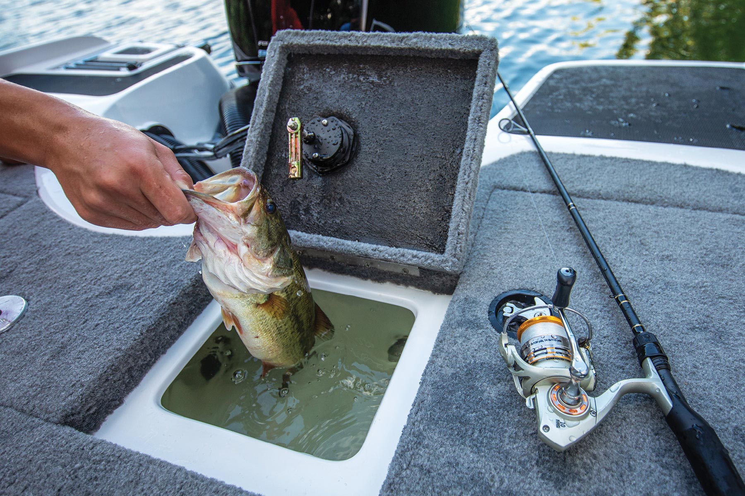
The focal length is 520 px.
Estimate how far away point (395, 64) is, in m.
0.813
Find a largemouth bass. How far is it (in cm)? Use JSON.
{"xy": [254, 268], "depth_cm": 59.6}
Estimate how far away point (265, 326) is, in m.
0.652
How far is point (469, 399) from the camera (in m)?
0.600
